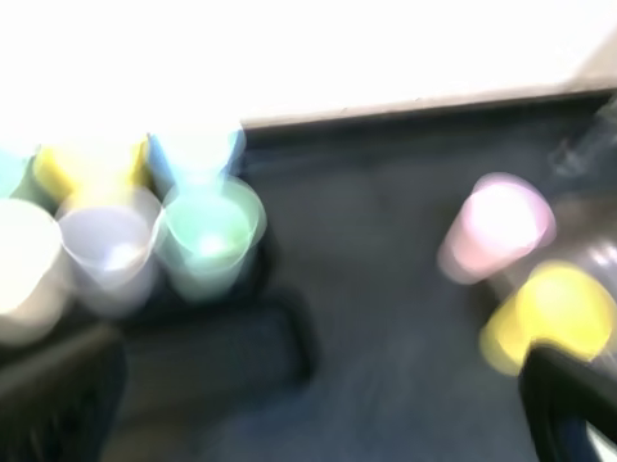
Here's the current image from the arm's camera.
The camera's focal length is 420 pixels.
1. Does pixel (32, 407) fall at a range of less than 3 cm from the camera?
no
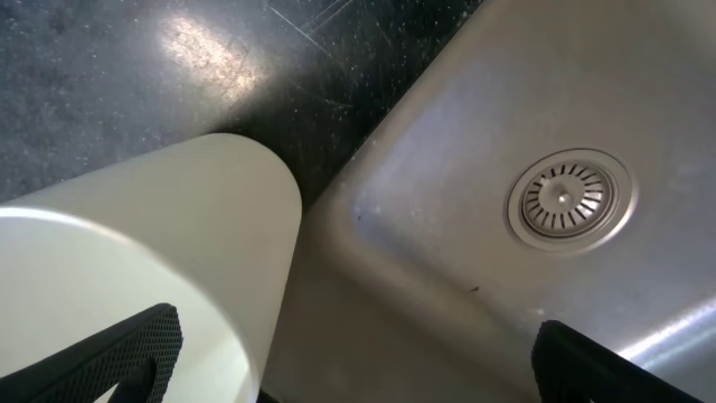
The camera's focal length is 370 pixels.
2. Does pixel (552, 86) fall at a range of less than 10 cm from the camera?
no
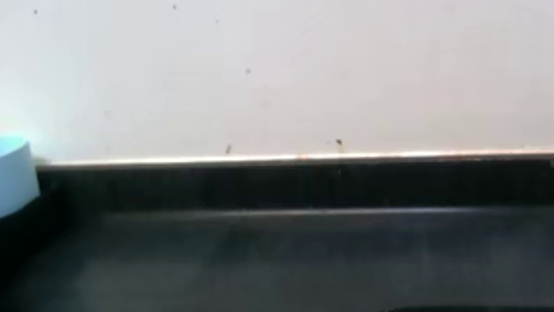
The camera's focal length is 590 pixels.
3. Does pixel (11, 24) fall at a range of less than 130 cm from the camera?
yes
